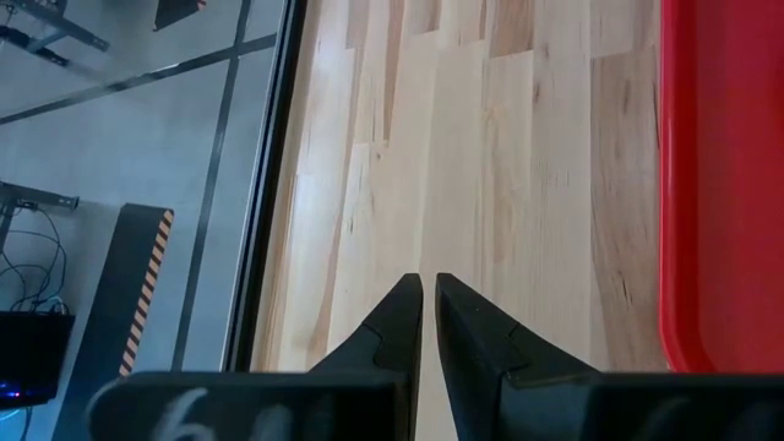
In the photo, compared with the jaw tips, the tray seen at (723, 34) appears higher.
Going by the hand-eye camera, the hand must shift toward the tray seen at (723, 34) up.
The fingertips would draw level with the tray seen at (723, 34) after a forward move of 207 mm.
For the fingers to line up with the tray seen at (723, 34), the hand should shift 218 mm to the right.
